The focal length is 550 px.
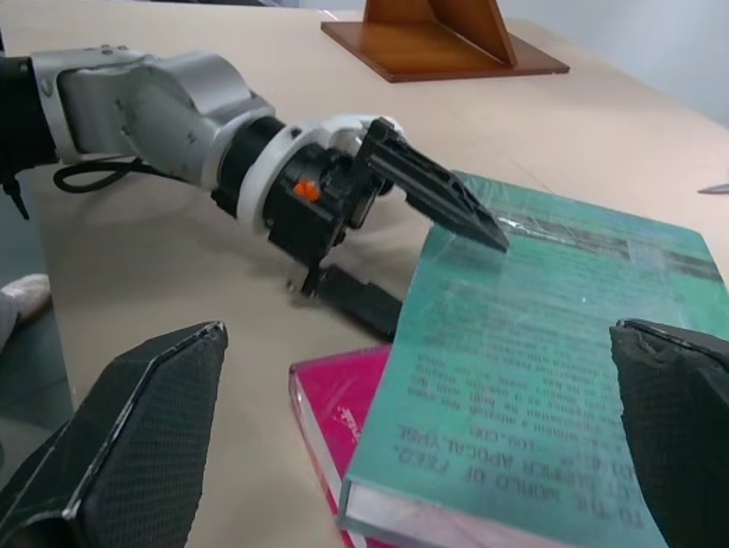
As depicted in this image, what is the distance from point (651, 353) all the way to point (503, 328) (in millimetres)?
138

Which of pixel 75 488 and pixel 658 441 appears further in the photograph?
pixel 658 441

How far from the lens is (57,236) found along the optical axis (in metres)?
0.299

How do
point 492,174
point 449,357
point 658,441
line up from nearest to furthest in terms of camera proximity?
point 658,441, point 449,357, point 492,174

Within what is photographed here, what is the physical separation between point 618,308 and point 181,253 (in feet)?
0.743

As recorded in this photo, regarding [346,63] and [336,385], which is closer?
[336,385]

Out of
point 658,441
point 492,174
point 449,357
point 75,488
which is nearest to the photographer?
point 75,488

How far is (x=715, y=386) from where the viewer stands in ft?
0.229

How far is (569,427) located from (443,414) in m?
0.045

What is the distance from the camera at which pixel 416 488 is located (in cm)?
16.5

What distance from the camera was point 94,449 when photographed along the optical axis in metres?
0.061

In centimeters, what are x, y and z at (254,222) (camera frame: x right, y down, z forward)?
(-5.4, -2.5, 26.9)

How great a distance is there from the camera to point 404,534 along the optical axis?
0.566 feet

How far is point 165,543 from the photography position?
0.072 metres

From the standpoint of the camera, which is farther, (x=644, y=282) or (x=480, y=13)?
(x=480, y=13)

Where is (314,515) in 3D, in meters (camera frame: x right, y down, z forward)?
(-0.020, 0.095, 0.214)

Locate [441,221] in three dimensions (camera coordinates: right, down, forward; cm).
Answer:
(3.7, -2.5, 26.3)

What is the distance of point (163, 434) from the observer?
73 millimetres

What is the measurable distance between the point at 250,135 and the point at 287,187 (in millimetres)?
33

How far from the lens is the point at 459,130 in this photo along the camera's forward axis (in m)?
0.517

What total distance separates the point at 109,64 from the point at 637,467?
29.3 centimetres

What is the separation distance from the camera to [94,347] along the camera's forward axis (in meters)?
0.252

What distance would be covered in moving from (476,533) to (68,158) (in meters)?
0.275
